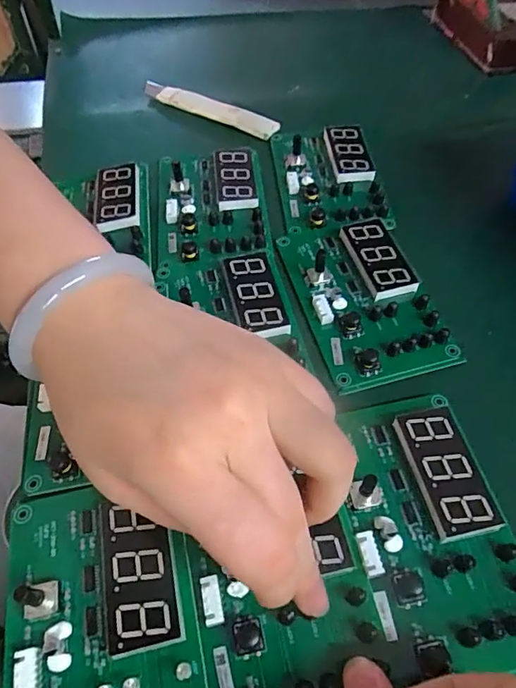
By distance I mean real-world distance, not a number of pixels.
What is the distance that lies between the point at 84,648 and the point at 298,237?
25.7 centimetres

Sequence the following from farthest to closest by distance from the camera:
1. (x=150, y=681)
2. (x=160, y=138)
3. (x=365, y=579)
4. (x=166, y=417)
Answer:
(x=160, y=138) > (x=365, y=579) > (x=150, y=681) > (x=166, y=417)

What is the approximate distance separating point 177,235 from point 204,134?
0.456 ft

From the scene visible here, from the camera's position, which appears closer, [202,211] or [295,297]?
[295,297]

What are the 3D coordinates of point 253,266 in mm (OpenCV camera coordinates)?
(-3, -48, 298)

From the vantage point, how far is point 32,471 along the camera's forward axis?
236mm

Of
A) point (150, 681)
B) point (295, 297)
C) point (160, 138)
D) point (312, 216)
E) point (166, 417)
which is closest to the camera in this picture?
point (166, 417)

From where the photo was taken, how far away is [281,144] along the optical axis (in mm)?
393

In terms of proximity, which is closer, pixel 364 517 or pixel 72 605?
pixel 72 605

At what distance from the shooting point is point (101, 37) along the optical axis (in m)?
0.522

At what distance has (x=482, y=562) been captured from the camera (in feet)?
0.693

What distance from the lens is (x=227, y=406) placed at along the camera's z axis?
15.2cm

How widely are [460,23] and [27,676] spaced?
0.687 meters

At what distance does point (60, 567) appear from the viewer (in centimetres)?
20.8

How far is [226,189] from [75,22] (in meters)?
0.349

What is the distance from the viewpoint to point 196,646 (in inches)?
7.53

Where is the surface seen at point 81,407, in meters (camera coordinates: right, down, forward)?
(-0.058, 0.021, 0.159)

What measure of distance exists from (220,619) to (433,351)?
17.9 cm

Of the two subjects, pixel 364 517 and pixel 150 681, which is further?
pixel 364 517

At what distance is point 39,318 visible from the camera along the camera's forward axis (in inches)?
7.02

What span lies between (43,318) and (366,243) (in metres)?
0.209

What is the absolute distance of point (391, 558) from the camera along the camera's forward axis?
214 millimetres

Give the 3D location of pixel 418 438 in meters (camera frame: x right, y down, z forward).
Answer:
(0.079, 0.046, 0.236)
